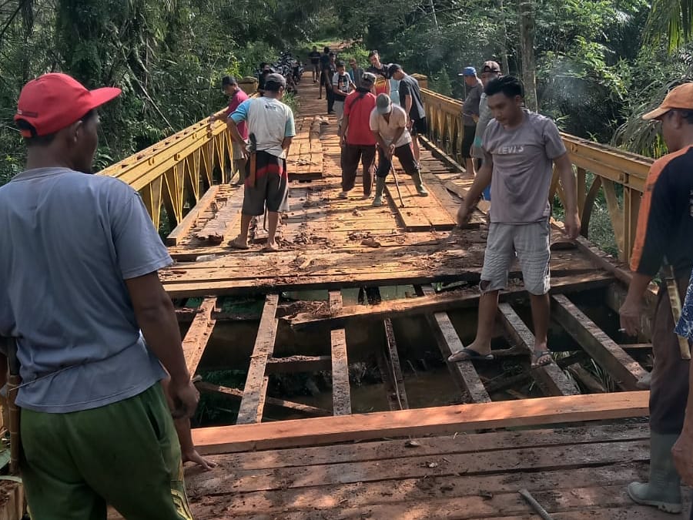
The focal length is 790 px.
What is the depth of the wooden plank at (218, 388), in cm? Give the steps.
Endpoints: (193, 379), (241, 397)
Actual span ≈ 34.7 cm
Span in pixels = √((241 − 193)² + (397 − 379)²) = 51 px
Distance from the camera = focal length × actual span / span in pixels = 790 × 34.7 / 51 = 537.5 cm
